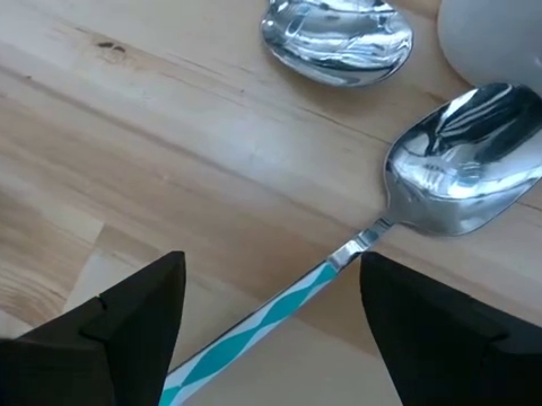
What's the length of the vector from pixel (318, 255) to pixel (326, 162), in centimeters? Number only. 3.1
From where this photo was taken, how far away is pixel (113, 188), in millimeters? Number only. 124
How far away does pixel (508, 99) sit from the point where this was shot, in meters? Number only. 0.116
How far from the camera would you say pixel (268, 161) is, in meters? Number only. 0.125
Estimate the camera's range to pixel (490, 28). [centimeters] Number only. 10.5
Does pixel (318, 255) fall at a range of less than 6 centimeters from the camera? nope
